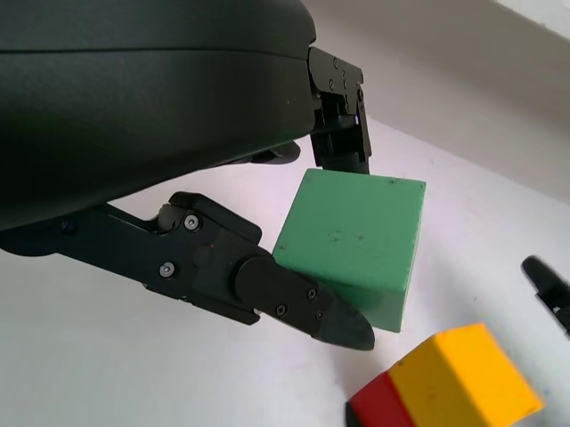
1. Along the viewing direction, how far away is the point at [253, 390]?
22.8 cm
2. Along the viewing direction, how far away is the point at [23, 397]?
18.5 cm
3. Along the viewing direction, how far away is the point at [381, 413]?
21.7 cm
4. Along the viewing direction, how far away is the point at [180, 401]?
21.1 cm
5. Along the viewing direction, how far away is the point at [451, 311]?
32.6 cm
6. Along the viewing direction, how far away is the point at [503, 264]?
40.0 cm
